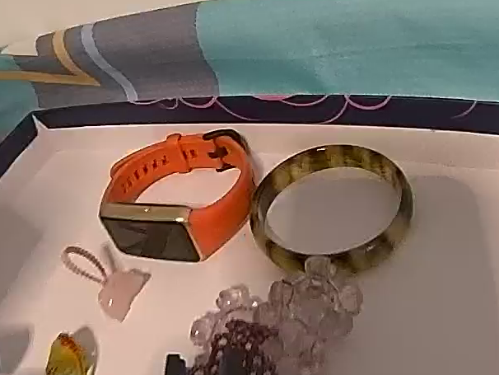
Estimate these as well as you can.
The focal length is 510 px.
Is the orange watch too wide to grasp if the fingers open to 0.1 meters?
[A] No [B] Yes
[A]
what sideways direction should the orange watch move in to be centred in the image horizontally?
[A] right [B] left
[A]
